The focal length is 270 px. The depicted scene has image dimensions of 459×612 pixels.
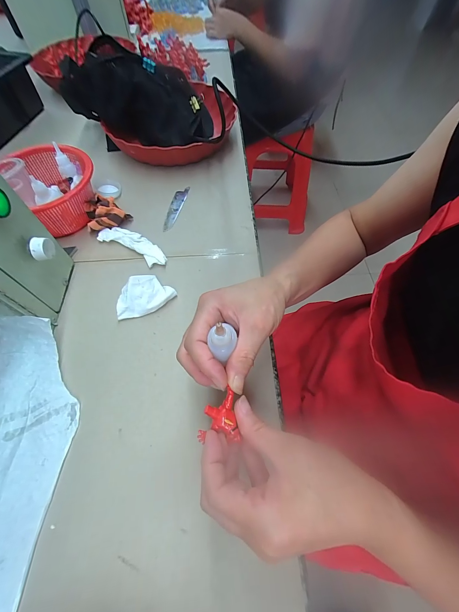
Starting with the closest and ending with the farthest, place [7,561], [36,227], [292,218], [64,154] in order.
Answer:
[7,561], [36,227], [64,154], [292,218]

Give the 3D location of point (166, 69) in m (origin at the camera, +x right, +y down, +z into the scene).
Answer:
(-0.105, -0.392, 0.448)

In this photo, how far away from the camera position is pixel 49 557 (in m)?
0.232

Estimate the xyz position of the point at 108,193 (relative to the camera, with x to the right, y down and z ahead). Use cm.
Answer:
(-20.3, -18.8, 45.3)

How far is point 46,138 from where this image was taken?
0.699m

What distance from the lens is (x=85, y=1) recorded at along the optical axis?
0.698 meters

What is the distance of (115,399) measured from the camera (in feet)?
0.974

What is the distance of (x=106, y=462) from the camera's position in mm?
268

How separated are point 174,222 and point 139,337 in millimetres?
194

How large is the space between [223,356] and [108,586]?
0.702 feet

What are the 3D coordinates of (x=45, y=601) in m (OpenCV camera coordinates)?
(-0.148, 0.238, 0.218)

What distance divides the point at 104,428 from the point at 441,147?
16.44 inches

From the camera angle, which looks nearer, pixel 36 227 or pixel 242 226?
pixel 36 227

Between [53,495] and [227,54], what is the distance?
103.9 centimetres

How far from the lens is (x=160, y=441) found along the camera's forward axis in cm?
27.8

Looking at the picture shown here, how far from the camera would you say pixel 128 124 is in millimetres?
497

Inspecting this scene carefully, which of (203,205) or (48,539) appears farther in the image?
(203,205)

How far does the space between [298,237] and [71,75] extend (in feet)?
3.656

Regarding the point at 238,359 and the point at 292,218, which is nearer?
the point at 238,359

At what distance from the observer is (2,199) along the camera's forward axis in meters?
0.251

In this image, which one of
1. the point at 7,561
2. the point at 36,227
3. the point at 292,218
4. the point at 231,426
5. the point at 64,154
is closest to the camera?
the point at 231,426

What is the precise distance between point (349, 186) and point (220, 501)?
151.0 centimetres

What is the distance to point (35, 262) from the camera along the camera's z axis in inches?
12.20
